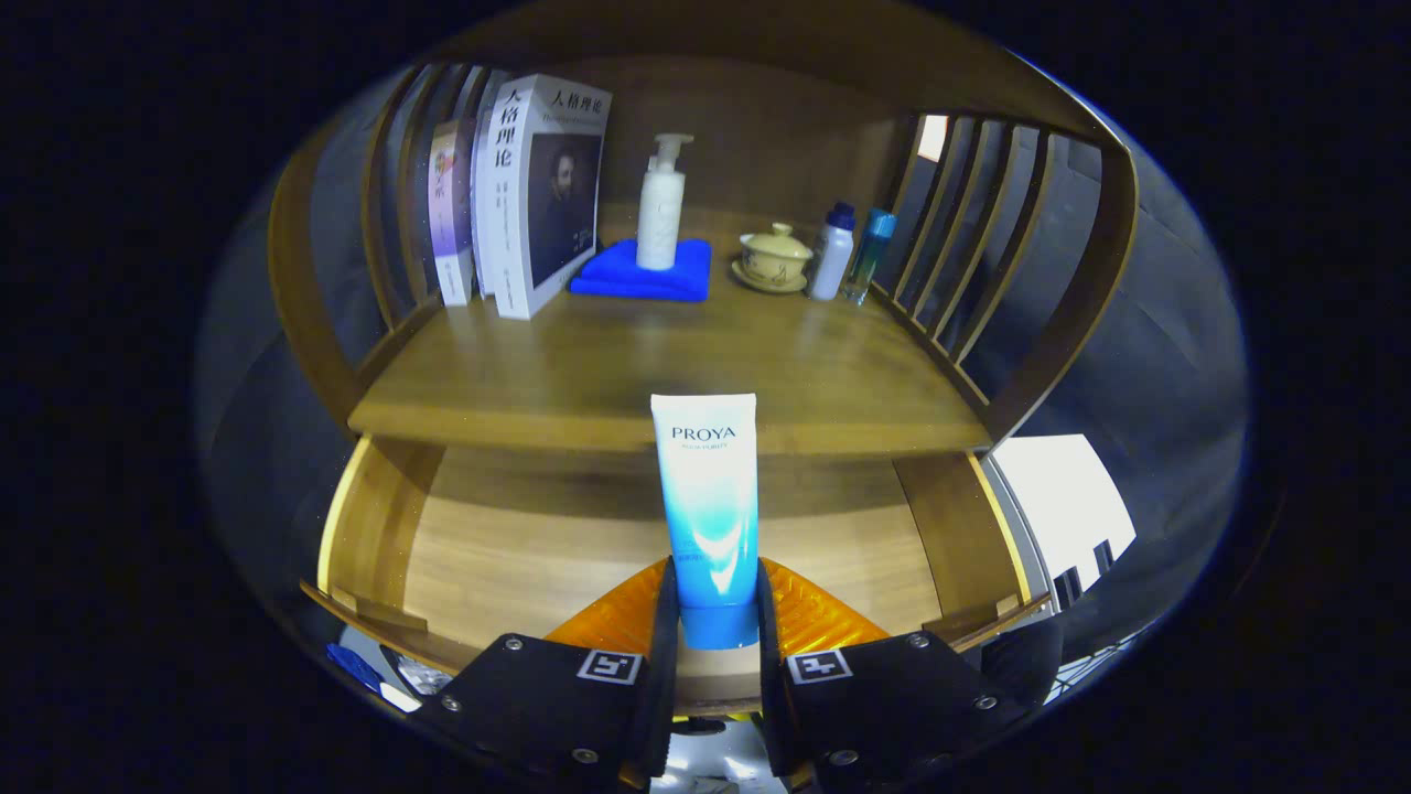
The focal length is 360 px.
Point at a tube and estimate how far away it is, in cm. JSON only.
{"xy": [709, 497], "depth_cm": 11.5}
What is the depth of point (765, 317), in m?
0.331
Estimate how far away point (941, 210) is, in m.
0.283
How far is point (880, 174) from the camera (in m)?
0.338
